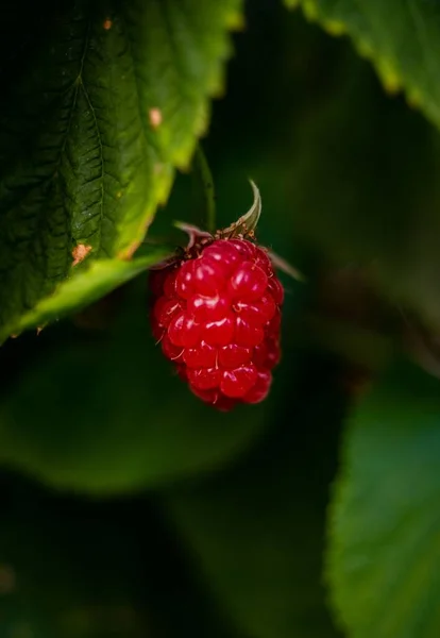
Query: What would you say the width of the ripe red raspberry is?
Result: 1.7cm.
Query: Give me the range from the camera to the ripe red raspberry.
a: 5.4cm b: 16.4cm c: 9.4cm d: 28.7cm
Result: b
